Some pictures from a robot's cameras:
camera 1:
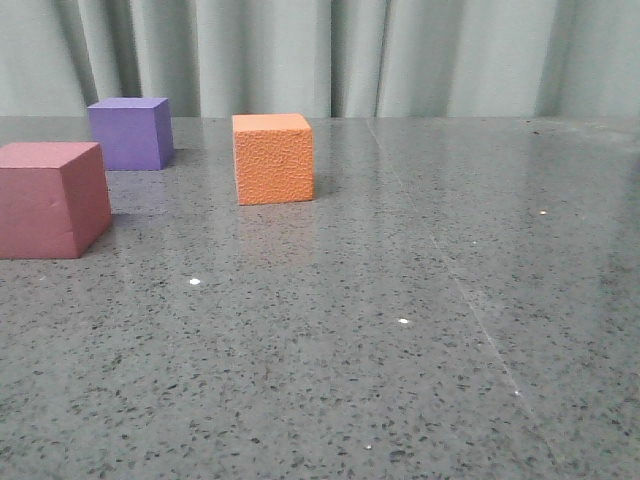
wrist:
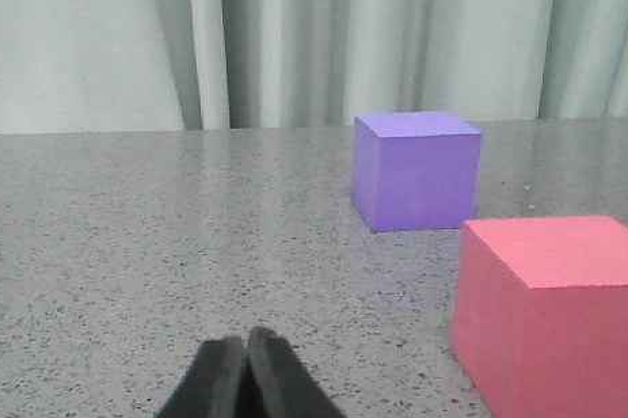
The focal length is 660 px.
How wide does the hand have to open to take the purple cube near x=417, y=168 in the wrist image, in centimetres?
8.0 centimetres
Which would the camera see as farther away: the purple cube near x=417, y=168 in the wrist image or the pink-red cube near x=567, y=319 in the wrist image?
The purple cube
